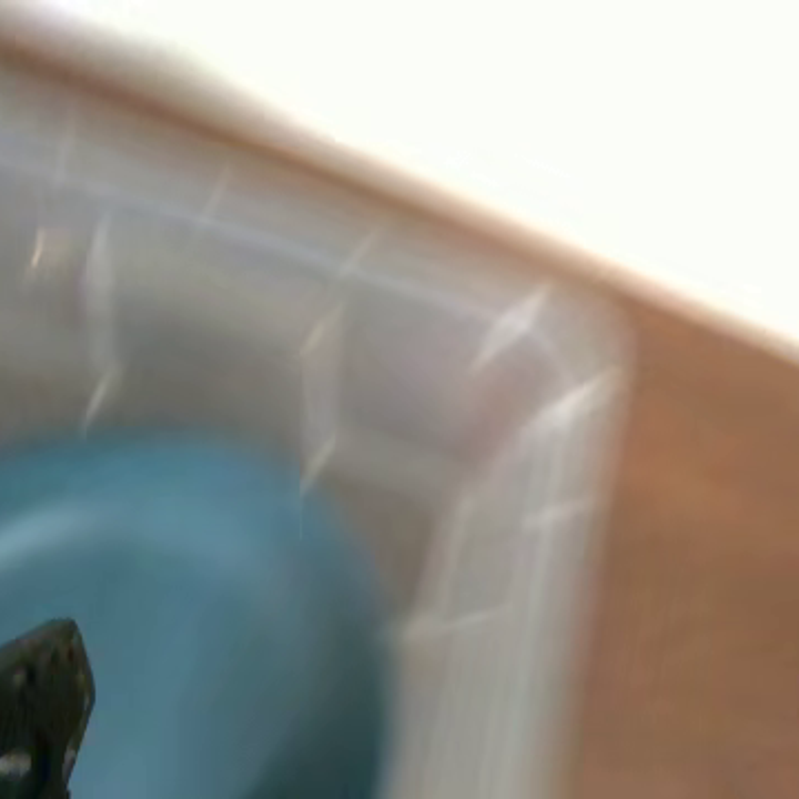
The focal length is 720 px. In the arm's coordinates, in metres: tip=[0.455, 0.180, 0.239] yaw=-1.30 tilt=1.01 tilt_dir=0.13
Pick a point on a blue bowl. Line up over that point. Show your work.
Blue bowl: pixel (143, 533)
Where the gripper would land: (311, 788)
Offset right in the picture ≈ -0.088 m
Offset up in the picture ≈ 0.103 m
Picture right, in the arm's axes = (cos(yaw), sin(yaw)) = (cos(-1.30), sin(-1.30)) = (0.267, -0.964)
Picture up, in the arm's axes = (-sin(yaw), cos(yaw)) = (0.964, 0.267)
Move = offset right * picture right + offset up * picture up = -0.088 * (0.267, -0.964) + 0.103 * (0.964, 0.267) = (0.076, 0.112) m
Goal = tip + move = (0.455, 0.180) + (0.076, 0.112) = (0.531, 0.292) m
Length of the move = sqrt(0.076^2 + 0.112^2) = 0.135 m
Lined up to begin with (within 0.02 m)? 0.135 >= 0.02, so no
